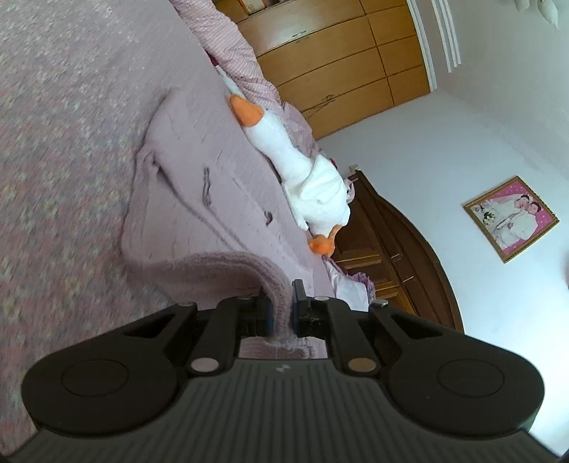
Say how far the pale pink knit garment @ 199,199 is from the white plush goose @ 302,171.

77 cm.

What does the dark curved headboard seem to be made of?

It seems to be made of wood.

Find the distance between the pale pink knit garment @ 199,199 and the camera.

32 cm.

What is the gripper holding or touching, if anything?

part of a pale pink garment

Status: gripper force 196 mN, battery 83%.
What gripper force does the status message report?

196 mN

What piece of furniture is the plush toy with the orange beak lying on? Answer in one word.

Bed

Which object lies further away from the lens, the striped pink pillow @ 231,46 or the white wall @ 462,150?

The white wall.

